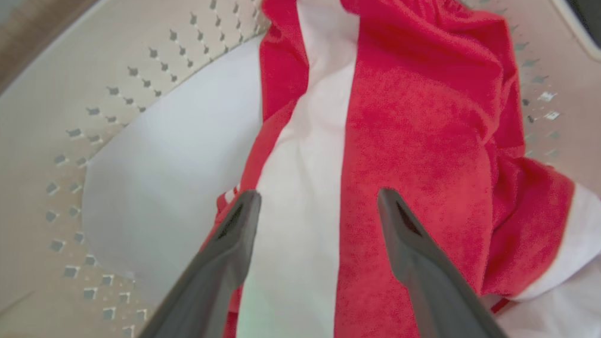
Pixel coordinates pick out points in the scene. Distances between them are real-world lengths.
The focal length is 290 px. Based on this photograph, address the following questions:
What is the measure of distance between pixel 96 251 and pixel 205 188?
6.8 centimetres

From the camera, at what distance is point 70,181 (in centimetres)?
15.5

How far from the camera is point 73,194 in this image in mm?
158

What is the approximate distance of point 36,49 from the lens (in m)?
0.103

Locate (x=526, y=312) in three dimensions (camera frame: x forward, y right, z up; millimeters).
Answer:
(128, 107, -68)

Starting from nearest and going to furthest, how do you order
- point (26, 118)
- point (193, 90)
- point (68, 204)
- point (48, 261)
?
point (26, 118) → point (48, 261) → point (68, 204) → point (193, 90)

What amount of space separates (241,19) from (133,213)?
0.440 ft

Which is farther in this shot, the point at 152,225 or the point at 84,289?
the point at 152,225

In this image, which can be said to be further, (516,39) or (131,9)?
(516,39)

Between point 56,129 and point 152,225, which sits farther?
point 152,225

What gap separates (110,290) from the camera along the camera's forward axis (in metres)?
0.160

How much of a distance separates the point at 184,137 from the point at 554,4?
8.64 inches

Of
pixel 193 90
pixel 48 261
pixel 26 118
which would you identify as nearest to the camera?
pixel 26 118

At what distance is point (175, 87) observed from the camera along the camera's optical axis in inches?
7.30

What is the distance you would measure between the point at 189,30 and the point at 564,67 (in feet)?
0.697

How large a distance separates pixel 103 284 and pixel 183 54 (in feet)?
0.446

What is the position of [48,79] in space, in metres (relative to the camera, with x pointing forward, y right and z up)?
(0.113, -0.097, 0.035)

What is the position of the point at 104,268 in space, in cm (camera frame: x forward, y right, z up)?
(16.3, -10.9, -5.6)

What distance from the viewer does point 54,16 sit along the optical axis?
0.103m

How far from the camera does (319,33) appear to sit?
157mm

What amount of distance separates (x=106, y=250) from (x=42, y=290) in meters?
0.039

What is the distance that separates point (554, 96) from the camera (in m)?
0.168

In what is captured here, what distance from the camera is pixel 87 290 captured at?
148 mm
